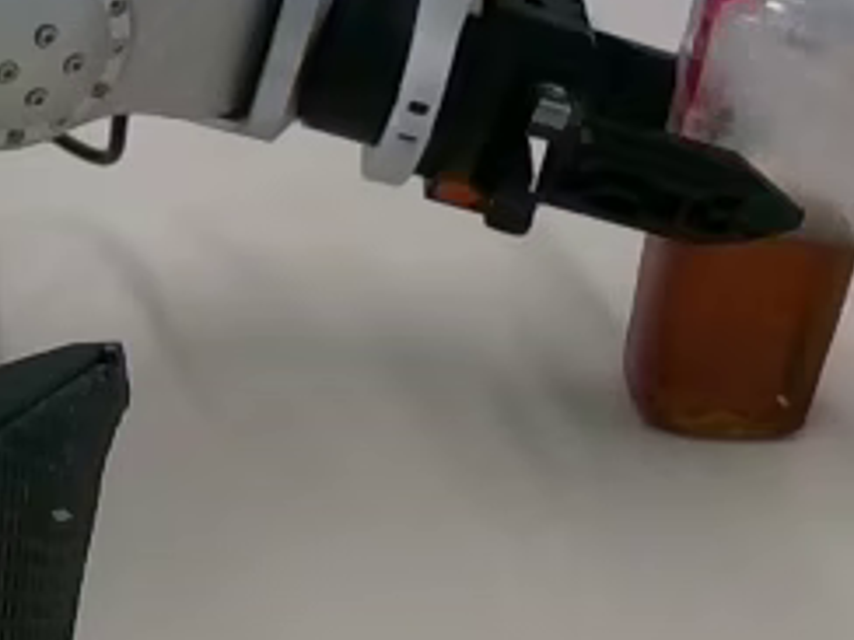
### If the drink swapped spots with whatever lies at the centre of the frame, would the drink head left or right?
left

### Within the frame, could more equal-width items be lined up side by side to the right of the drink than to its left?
no

